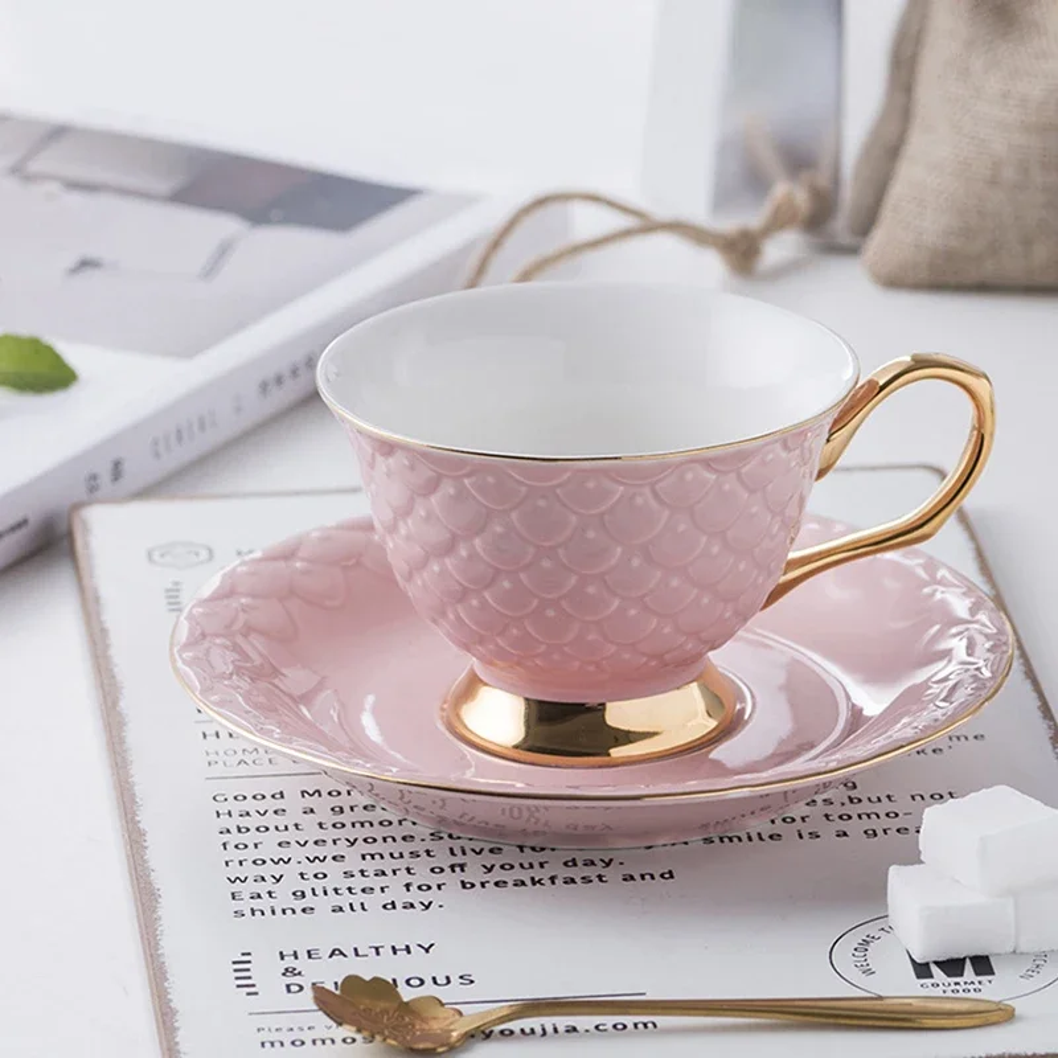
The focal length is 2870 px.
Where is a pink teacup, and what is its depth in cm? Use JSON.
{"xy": [610, 468], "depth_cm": 48.1}
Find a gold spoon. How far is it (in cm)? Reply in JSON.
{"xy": [455, 1024], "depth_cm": 44.8}
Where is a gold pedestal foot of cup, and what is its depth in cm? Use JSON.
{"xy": [593, 724], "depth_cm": 51.6}
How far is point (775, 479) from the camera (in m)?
0.497
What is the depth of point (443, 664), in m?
0.555
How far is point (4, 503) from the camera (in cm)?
63.8
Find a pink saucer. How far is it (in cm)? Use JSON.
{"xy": [392, 683], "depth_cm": 54.6}
